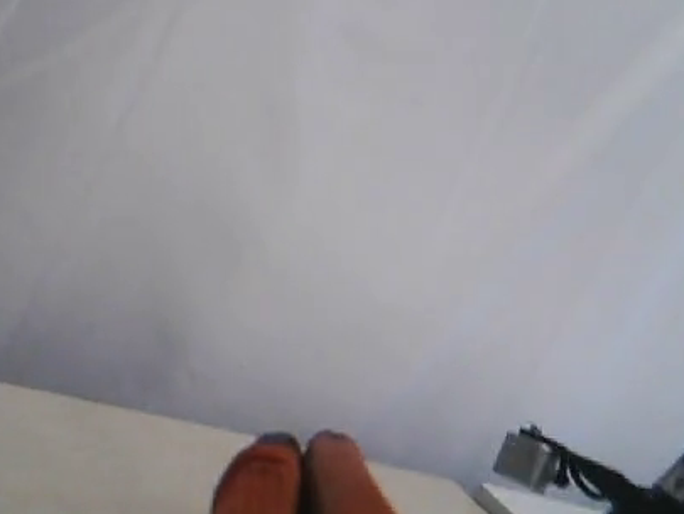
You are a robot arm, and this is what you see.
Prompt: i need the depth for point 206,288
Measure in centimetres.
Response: Point 206,288 has a depth from the camera of 97.0cm.

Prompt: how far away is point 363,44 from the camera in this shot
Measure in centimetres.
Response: From where the picture was taken, point 363,44 is about 94.3cm away.

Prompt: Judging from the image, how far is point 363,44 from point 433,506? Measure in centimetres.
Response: The distance separating point 363,44 and point 433,506 is roughly 55.5cm.

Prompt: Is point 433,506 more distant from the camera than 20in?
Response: yes

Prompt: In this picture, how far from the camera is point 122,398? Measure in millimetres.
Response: In this image, the depth of point 122,398 is roughly 978mm.

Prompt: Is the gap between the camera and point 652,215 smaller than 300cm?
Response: yes

